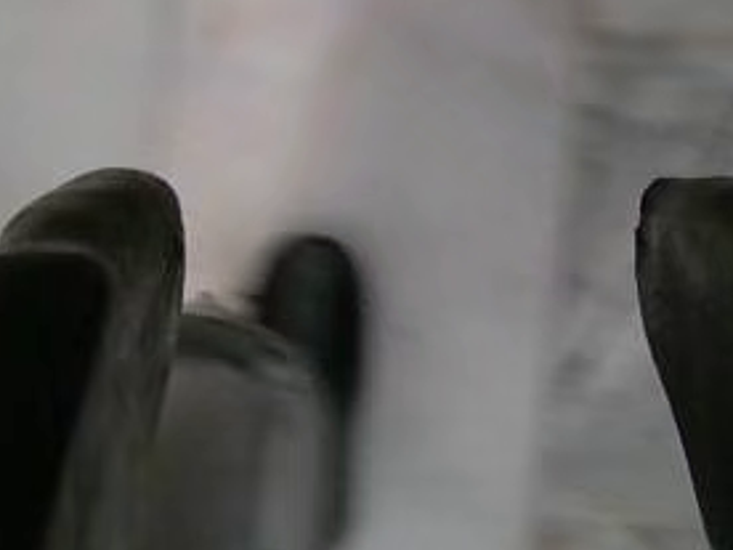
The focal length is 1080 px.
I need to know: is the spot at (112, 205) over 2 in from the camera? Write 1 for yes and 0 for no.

1

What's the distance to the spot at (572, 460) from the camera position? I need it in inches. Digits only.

26.3

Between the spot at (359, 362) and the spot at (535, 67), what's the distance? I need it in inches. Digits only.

8.1

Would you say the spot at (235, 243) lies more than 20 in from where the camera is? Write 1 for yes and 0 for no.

1

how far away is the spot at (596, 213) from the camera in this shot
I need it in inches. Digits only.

25.4

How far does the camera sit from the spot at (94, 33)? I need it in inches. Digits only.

24.9

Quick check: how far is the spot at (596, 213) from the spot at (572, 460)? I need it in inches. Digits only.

6.0

